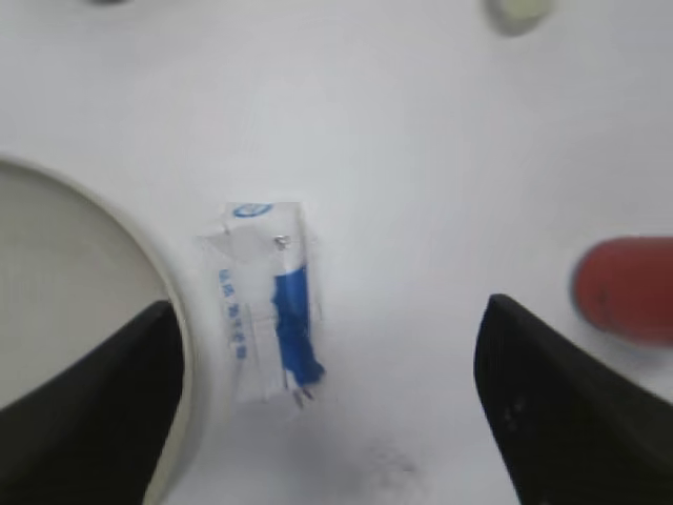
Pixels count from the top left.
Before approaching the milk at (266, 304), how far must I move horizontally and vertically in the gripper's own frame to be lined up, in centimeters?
left 3.5 cm / down 8.2 cm
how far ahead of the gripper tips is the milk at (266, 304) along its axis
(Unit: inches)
5.8 in
